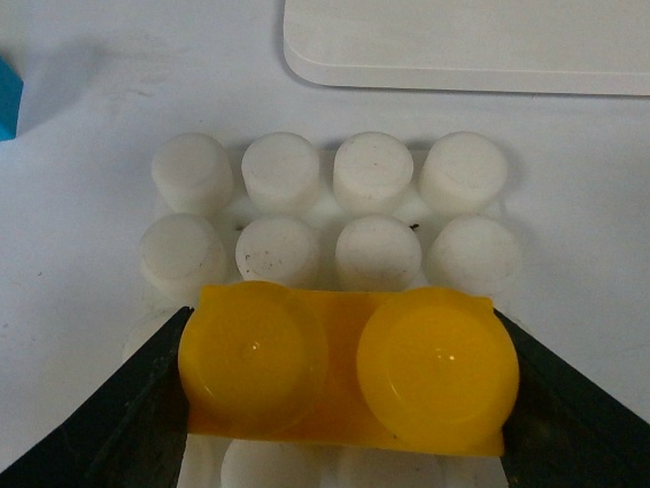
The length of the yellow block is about 6 cm.
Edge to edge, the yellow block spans 3 cm.
